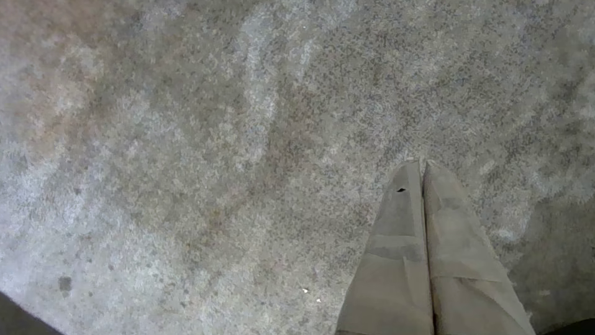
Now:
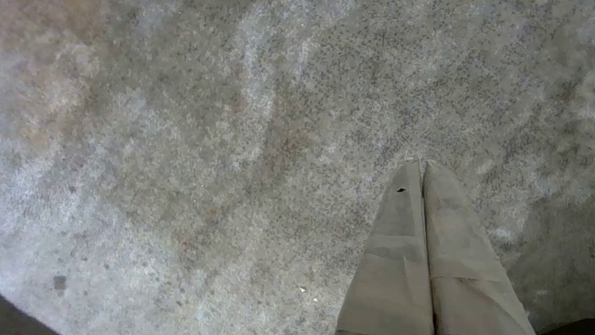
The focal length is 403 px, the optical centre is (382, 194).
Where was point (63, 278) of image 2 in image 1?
[68, 279]
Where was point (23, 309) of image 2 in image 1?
[29, 311]
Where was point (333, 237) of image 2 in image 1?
[336, 238]
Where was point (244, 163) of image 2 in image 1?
[247, 164]
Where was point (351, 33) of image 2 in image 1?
[352, 34]
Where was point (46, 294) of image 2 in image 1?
[51, 296]
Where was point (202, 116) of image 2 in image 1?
[206, 118]
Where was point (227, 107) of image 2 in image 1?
[230, 109]
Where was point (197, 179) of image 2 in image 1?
[200, 181]
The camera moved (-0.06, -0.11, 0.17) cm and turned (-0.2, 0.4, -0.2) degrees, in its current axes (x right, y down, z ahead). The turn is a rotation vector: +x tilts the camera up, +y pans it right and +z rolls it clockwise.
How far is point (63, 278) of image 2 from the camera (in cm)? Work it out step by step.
Same point in image 1: (68, 279)
Lens distortion: small
Without the rotation = (68, 279) rotated by (0.2, -0.4, 0.2) degrees = (63, 277)
Parallax in y = 277 - 278 = -1 px, too small to triangulate
Estimated depth ≈ 55.9 cm
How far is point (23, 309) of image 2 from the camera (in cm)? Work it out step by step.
Same point in image 1: (29, 311)
Lens distortion: small
Without the rotation = (29, 311) rotated by (0.2, -0.4, 0.2) degrees = (24, 309)
Parallax in x = 24 - 23 = 1 px, too small to triangulate
Estimated depth ≈ 57.0 cm
